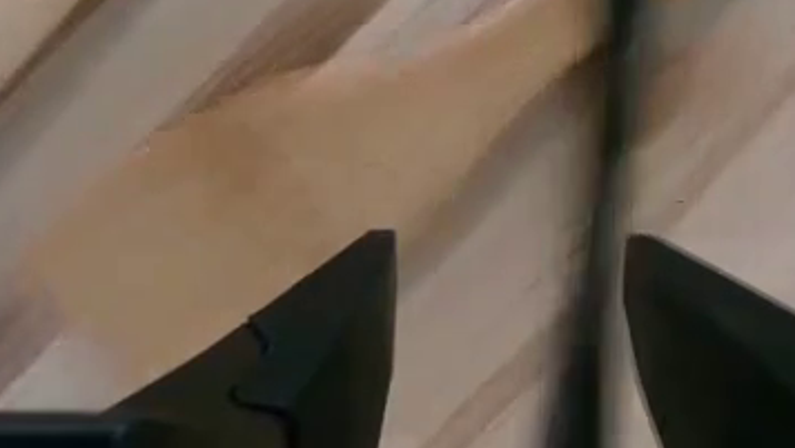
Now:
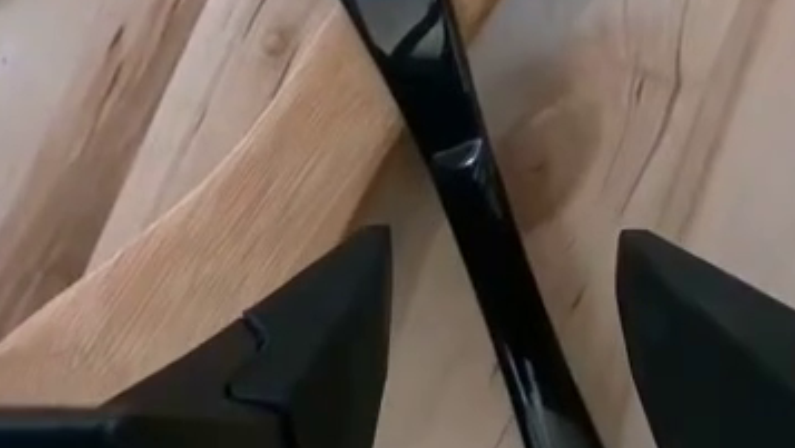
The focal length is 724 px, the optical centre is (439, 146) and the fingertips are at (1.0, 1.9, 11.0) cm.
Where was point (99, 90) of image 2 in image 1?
out of view
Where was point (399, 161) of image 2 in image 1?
[568, 77]
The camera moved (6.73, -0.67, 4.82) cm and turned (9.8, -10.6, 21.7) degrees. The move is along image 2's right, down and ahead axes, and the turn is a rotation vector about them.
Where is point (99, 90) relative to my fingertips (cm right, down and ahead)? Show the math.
Same point in image 1: out of view, so can't triangulate
Depth: about 12.9 cm
Right of the camera = (x - centre x) * depth / focal length = (99 - 439) * 12.9 / 724 = -6.1 cm
Down from the camera = (y - centre y) * depth / focal length = (90 - 146) * 12.9 / 724 = -1.0 cm
Offset = (right, down, depth) - fingertips = (-6.1, -1.0, 12.9) - (1.0, 1.9, 11.0) = (-7.1, -2.9, 1.9) cm
Between the fingers? no
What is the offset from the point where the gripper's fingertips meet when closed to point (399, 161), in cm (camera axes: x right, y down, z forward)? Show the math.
Same point in image 1: (568, 77)
Lens distortion: small
Corrected for the turn = (568, 77) rotated by (-9.8, 10.6, -21.7) degrees = (695, 128)
Disparity in x = 695 - 399 = 296 px
Pixels from centre = 695 - 439 = 256 px
Depth = (focal length * move right - pixels from centre * move ahead) / disparity = (724 * 6.73 - 256 * 4.82) / 296 = (4872.52 - 1233.92) / 296 = 3638.6 / 296 = 12.3 cm
Right of the camera = (x - centre x) * depth / focal length = (399 - 439) * 12.3 / 724 = -0.7 cm
Down from the camera = (y - centre y) * depth / focal length = (161 - 146) * 12.3 / 724 = 0.3 cm
Offset = (right, down, depth) - fingertips = (-0.7, 0.3, 12.3) - (1.0, 1.9, 11.0) = (-1.7, -1.6, 1.3) cm
Between the fingers? no
